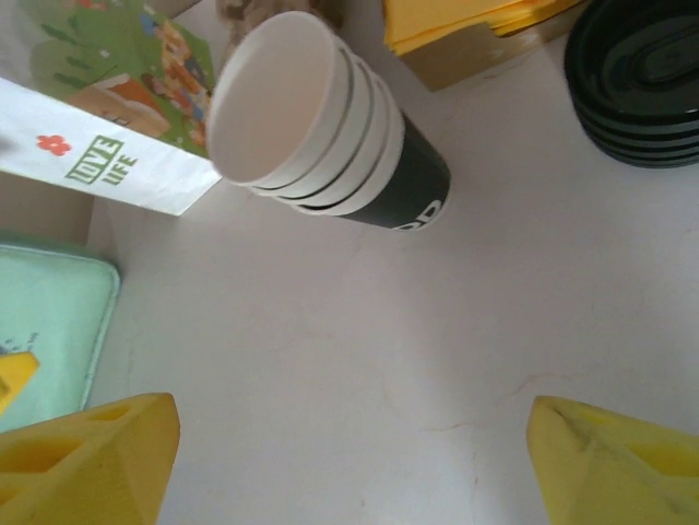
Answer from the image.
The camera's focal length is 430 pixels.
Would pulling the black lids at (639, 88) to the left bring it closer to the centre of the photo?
Yes.
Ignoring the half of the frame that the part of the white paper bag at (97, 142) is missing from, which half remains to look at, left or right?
Left.
